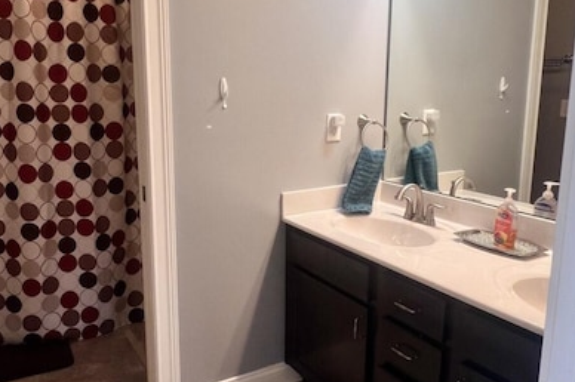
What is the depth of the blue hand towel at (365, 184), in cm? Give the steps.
Endpoints: (373, 148), (352, 216)
Actual size ≈ 30.1 cm
Apparent size = √((373 - 352)² + (216 - 148)²) = 71 px
Focal length ≈ 500 px
Depth = focal length · actual size / apparent size = 500 · 30.1 / 71 = 212.0 cm
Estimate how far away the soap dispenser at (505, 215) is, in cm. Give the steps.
Endpoints: (505, 189), (505, 250)
Actual size ≈ 21.0 cm
Apparent size = 250 - 189 = 61 px
Depth = focal length · actual size / apparent size = 500 · 21.0 / 61 = 172.1 cm
